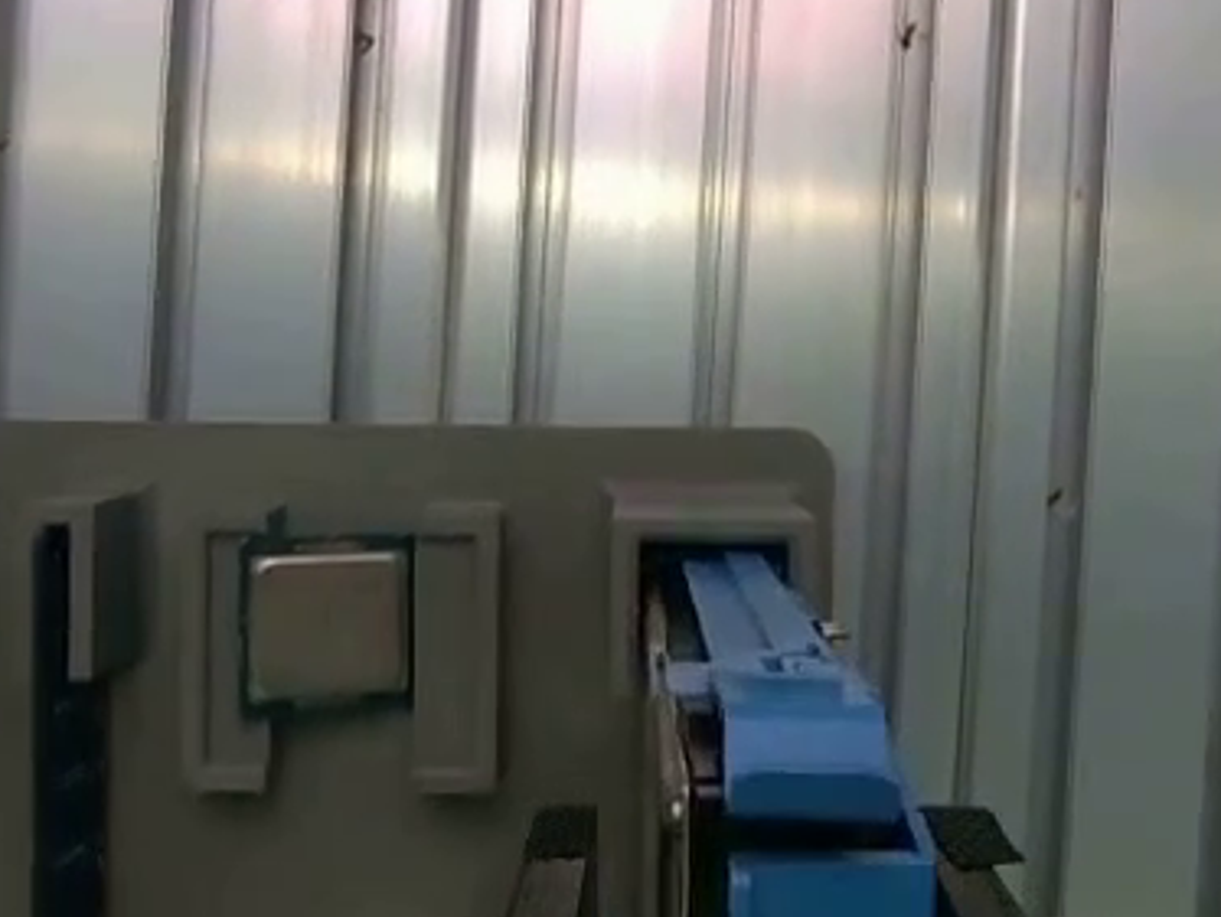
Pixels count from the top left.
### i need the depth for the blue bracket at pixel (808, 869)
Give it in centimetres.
12.4 centimetres

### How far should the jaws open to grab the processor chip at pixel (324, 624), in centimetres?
3.2 centimetres

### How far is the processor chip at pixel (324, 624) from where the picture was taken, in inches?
10.5 inches

